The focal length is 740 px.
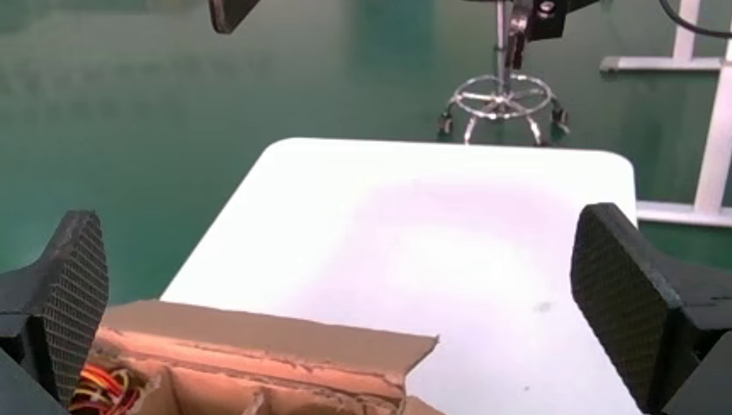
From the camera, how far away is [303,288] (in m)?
0.981

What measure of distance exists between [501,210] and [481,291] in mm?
195

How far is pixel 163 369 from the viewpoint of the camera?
49.3cm

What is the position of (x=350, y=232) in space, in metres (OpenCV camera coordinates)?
(-0.025, 0.035, 1.084)

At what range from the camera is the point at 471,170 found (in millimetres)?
1225

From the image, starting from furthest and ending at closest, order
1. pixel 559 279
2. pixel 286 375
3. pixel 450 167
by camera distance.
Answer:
pixel 450 167, pixel 559 279, pixel 286 375

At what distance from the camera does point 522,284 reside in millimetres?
986

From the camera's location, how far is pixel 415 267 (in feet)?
3.331

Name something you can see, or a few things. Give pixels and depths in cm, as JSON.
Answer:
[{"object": "white tabletop", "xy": [418, 230], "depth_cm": 109.0}]

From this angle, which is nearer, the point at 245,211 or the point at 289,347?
the point at 289,347

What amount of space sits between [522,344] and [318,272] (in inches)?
11.05

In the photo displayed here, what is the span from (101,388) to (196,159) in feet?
7.587

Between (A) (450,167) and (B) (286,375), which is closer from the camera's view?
(B) (286,375)

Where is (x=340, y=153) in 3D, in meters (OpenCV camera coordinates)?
(-0.047, -0.092, 1.269)

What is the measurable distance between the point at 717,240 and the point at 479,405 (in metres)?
1.560

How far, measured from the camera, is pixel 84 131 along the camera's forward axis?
9.493ft

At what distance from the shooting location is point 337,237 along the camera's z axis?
107.4 cm

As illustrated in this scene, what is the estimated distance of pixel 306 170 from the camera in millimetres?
1221
